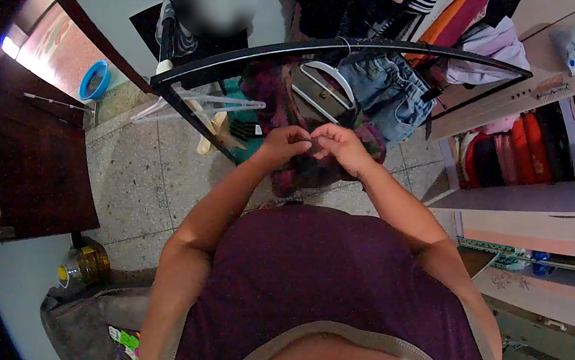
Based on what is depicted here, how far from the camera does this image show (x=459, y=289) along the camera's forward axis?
7.17 inches

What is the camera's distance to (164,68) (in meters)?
0.350

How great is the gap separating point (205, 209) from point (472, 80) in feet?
3.873

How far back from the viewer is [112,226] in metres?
1.253

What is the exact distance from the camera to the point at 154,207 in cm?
132.3

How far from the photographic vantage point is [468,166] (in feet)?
4.326

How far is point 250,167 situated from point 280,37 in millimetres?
1074

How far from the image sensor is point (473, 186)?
4.242ft

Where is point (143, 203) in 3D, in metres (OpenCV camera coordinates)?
(-0.989, 0.153, 1.304)

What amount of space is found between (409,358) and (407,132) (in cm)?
62.4

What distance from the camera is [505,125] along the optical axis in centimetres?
89.9

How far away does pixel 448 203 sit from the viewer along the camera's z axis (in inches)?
59.09

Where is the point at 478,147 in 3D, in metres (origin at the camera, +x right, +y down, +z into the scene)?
(1.413, -0.255, 1.230)

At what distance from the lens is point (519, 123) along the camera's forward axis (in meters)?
0.854

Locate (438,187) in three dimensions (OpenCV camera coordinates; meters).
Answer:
(1.223, 0.060, 1.538)
